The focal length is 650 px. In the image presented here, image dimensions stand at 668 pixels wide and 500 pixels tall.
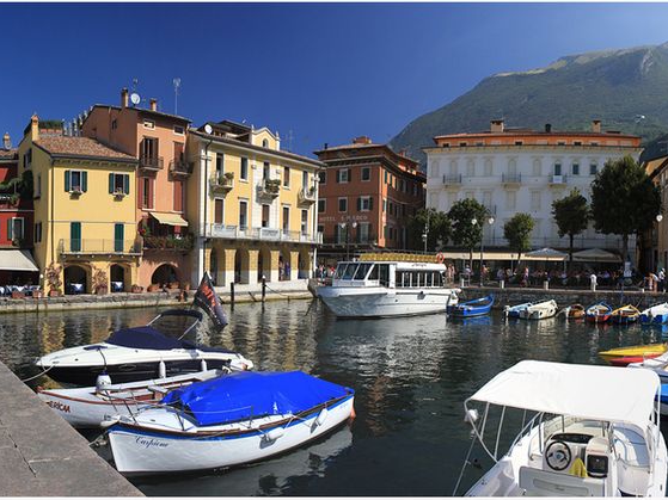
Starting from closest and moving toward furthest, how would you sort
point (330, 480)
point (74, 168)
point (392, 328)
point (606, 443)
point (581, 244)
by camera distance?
point (606, 443) < point (330, 480) < point (392, 328) < point (74, 168) < point (581, 244)

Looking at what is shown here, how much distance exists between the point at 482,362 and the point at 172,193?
101 feet

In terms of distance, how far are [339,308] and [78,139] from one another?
73.8 feet

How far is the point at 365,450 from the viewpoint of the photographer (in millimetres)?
12229

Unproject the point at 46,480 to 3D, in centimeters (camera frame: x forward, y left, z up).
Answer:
(725, 296, -240)

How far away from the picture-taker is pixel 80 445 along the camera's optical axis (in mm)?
8502

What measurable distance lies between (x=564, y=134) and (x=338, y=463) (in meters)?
53.6

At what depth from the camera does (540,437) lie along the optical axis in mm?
8947

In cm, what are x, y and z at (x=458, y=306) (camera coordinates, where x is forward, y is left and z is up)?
(3771, -731, -329)

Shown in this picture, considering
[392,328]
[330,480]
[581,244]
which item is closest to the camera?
[330,480]

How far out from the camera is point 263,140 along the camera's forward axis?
5335 centimetres

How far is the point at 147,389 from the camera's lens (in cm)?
1387

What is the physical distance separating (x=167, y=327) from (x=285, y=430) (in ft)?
69.5

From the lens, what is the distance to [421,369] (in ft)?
66.9

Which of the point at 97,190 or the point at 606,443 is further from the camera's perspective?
the point at 97,190

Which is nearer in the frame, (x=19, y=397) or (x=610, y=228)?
(x=19, y=397)

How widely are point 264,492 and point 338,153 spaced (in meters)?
55.9

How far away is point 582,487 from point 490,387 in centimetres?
176

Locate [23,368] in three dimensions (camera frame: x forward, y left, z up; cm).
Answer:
(2033, 891, -344)

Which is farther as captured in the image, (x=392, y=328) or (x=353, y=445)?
(x=392, y=328)

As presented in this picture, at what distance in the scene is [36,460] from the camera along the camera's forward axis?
26.2ft

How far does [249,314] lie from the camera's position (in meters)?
38.0

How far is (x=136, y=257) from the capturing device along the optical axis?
44.1 metres
